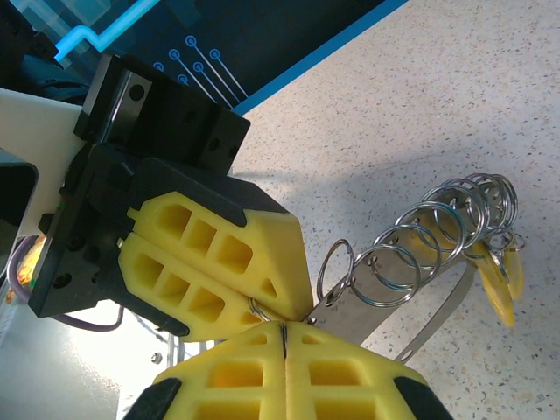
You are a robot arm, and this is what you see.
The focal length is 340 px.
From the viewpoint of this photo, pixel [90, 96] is 4.8 in away.
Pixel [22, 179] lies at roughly 3.9 in from the camera.
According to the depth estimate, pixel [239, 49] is 23.1 in from the camera.
